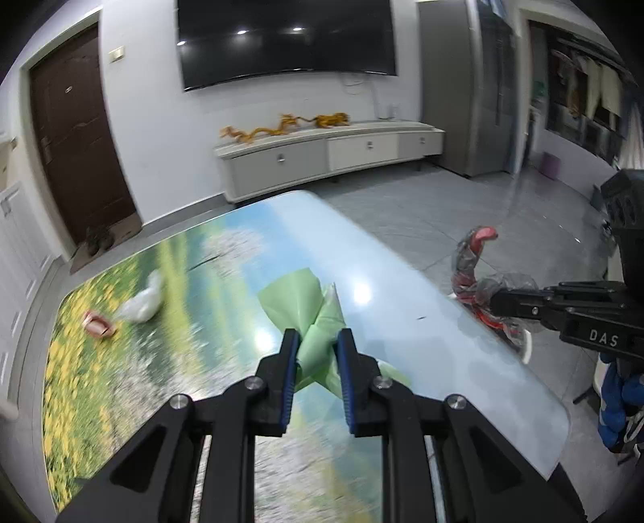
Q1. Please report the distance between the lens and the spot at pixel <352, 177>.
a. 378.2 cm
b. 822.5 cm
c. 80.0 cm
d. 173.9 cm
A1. d.

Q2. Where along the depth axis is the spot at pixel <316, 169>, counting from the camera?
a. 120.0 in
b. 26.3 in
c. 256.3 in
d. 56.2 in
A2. d.

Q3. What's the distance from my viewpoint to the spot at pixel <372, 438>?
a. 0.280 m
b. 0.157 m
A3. b.

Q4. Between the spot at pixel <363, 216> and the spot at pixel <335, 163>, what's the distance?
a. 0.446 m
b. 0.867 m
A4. a.

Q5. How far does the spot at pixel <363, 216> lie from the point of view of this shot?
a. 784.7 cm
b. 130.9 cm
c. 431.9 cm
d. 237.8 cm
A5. b.

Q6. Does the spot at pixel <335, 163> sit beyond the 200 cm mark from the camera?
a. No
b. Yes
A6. a.

